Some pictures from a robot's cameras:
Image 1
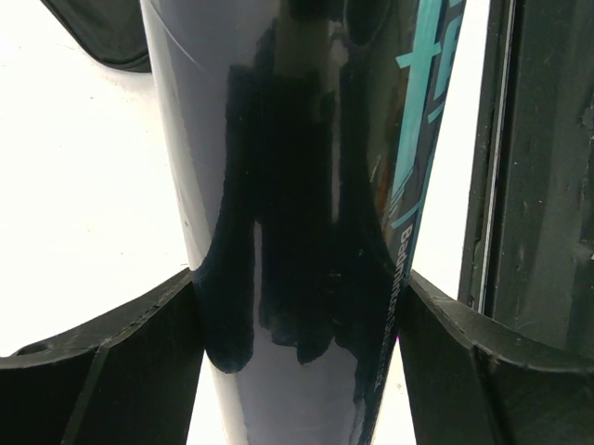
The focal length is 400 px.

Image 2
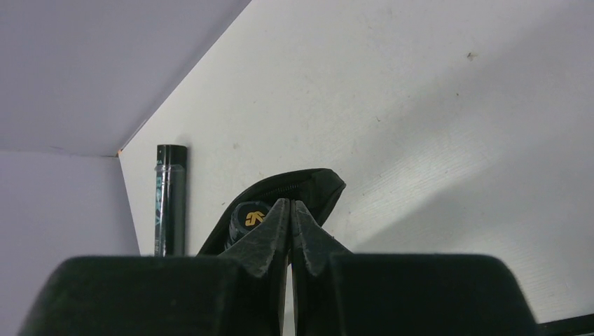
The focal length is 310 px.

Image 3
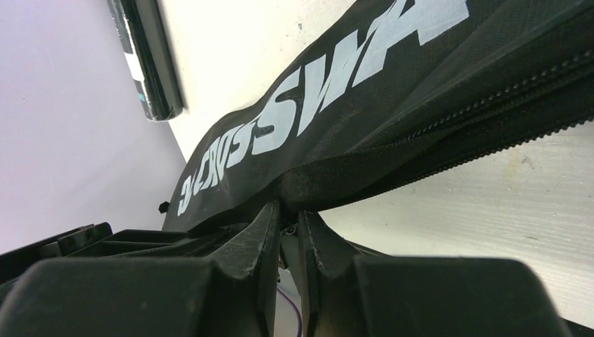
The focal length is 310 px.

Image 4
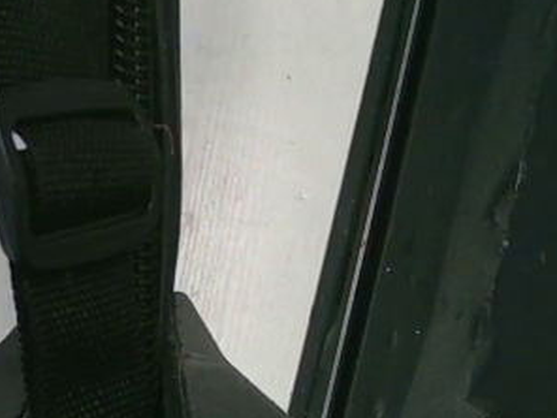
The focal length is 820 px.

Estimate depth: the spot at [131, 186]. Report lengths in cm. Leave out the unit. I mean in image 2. 91.4
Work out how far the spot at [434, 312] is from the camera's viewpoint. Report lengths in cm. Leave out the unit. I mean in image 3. 3.0
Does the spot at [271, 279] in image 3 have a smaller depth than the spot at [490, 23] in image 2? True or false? True.
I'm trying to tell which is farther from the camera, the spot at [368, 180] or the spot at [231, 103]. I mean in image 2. spot at [231, 103]
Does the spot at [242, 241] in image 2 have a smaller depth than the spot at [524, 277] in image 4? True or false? True.
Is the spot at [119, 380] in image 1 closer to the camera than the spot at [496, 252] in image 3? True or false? True.
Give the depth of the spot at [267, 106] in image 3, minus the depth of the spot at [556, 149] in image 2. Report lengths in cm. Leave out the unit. -12.4
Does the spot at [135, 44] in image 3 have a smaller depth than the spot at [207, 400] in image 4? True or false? False.
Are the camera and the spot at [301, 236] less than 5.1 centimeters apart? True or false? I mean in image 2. False.
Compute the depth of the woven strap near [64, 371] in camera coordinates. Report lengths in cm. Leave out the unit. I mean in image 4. 8.3
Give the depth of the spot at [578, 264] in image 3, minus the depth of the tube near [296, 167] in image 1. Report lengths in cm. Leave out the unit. 8.9
